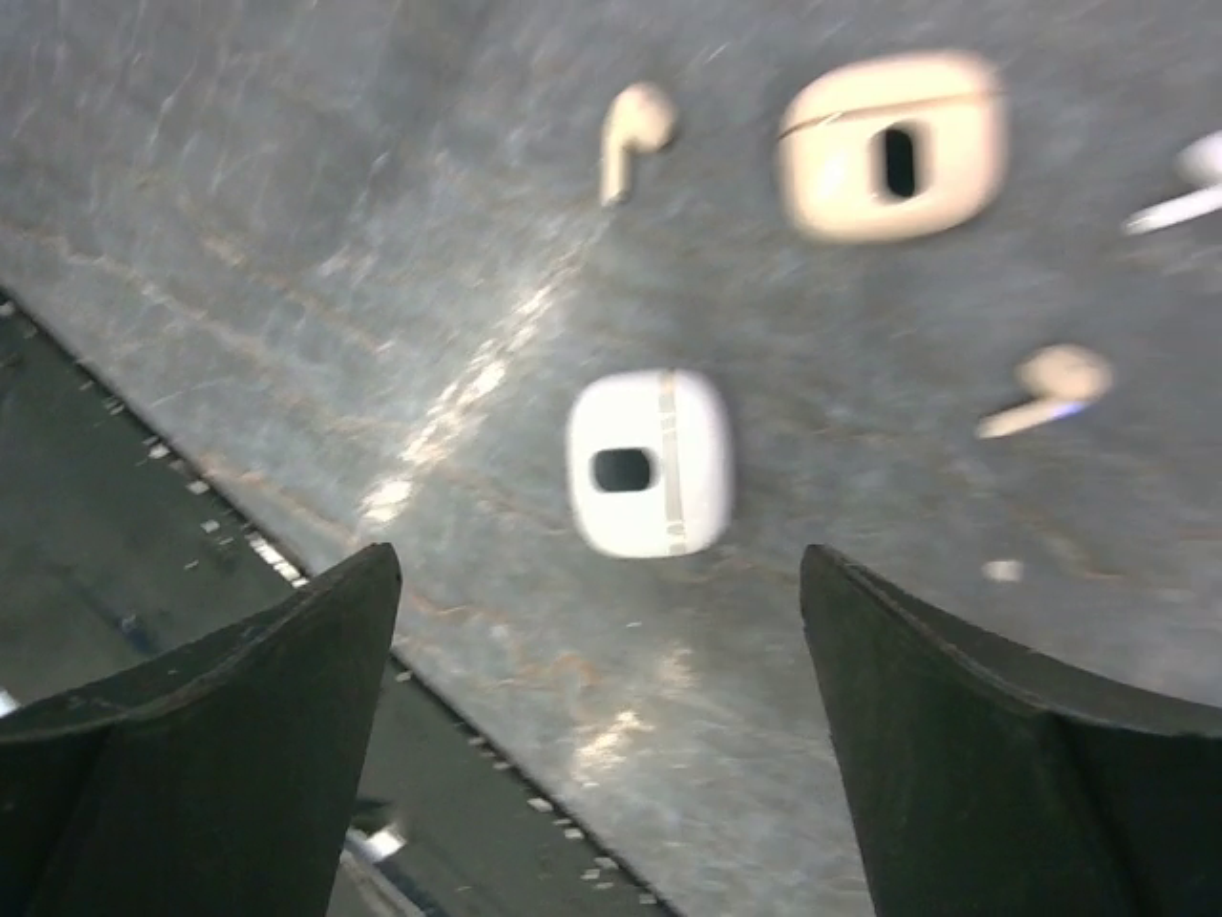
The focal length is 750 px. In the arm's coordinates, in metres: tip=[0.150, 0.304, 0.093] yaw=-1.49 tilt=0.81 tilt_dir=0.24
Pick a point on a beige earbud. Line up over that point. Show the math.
Beige earbud: at (1066, 377)
Where the gripper would land: (636, 520)
Error right in the picture ≈ 0.115 m
Error up in the picture ≈ 0.039 m
Picture right, in the arm's axes = (cos(yaw), sin(yaw)) = (cos(-1.49), sin(-1.49)) = (0.081, -0.997)
Picture up, in the arm's axes = (-sin(yaw), cos(yaw)) = (0.997, 0.081)
Move = error right × picture right + error up × picture up = 0.115 × (0.081, -0.997) + 0.039 × (0.997, 0.081) = (0.048, -0.111) m
Target = tip + move = (0.150, 0.304) + (0.048, -0.111) = (0.198, 0.193) m
Distance to move = √(0.048² + (-0.111)²) = 0.121 m
Lined up before moving (within 0.02 m)? 0.121 ≥ 0.02, so no
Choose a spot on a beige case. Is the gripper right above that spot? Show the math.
Beige case: at (940, 96)
Where the gripper would land: (636, 520)
Error right in the picture ≈ 0.077 m
Error up in the picture ≈ 0.108 m
Picture right, in the arm's axes = (cos(yaw), sin(yaw)) = (cos(-1.49), sin(-1.49)) = (0.081, -0.997)
Picture up, in the arm's axes = (-sin(yaw), cos(yaw)) = (0.997, 0.081)
Move = error right × picture right + error up × picture up = 0.077 × (0.081, -0.997) + 0.108 × (0.997, 0.081) = (0.114, -0.068) m
Target = tip + move = (0.150, 0.304) + (0.114, -0.068) = (0.264, 0.236) m
Distance to move = √(0.114² + (-0.068)²) = 0.133 m
Lined up (within 0.02 m)? 0.133 ≥ 0.02, so no
